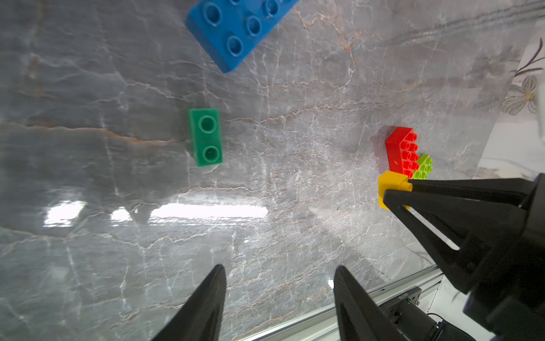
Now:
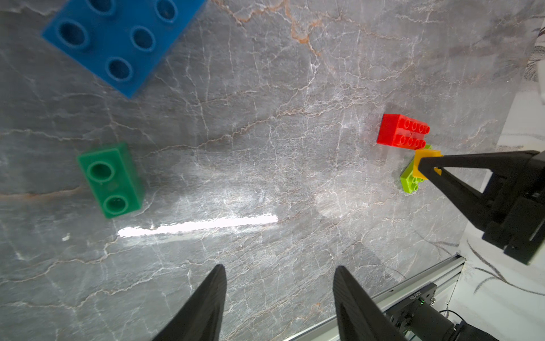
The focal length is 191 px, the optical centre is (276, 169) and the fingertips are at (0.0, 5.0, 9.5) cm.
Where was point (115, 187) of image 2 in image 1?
[213, 139]
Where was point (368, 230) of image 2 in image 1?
[373, 224]
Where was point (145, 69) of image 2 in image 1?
[248, 49]
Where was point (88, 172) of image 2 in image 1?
[199, 123]
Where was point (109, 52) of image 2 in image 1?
[229, 32]
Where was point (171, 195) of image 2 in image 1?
[234, 160]
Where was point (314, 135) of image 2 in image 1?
[343, 129]
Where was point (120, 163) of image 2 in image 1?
[217, 121]
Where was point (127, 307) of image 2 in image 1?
[183, 256]
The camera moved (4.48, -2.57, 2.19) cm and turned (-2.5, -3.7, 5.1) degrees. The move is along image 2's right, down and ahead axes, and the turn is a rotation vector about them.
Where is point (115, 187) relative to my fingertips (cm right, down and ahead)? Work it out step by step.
In image 1: (213, 139)
Lens distortion: small
Without the rotation = (213, 139) rotated by (2.5, 3.7, -5.1) degrees = (223, 136)
Shift in x = 223 - 115 = 108 px
Pixels from centre = 223 - 276 = -53 px
Depth = (focal length * move right - pixels from centre * move ahead) / shift = (191 * 4.48 - (-53) * 2.19) / 108 = (855.68 - (-116.07)) / 108 = 971.75 / 108 = 9.0 cm
Right of the camera = (x - centre x) * depth / focal length = (115 - 276) * 9.0 / 191 = -7.6 cm
Down from the camera = (y - centre y) * depth / focal length = (187 - 169) * 9.0 / 191 = 0.8 cm
From the fingertips = (right, down, depth) - fingertips = (-7.6, 0.8, 9.0) - (0.0, 5.0, 9.5) = (-7.6, -4.2, -0.5) cm
If I closed now, would that point be between the fingertips? no
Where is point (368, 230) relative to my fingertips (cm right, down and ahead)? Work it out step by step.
In image 1: (373, 224)
Lens distortion: small
Without the rotation = (373, 224) rotated by (2.5, 3.7, -5.1) degrees = (392, 207)
Shift in x = 392 - 368 = 24 px
Pixels from centre = 392 - 276 = 116 px
Depth = (focal length * move right - pixels from centre * move ahead) / shift = (191 * 4.48 - 116 * 2.19) / 24 = (855.68 - 254.04) / 24 = 601.64 / 24 = 25.1 cm
Right of the camera: about 12.1 cm
Down from the camera: about 7.6 cm
From the fingertips = (right, down, depth) - fingertips = (12.1, 7.6, 25.1) - (0.0, 5.0, 9.5) = (12.1, 2.6, 15.6) cm
If I closed now, would that point be between the fingertips? no
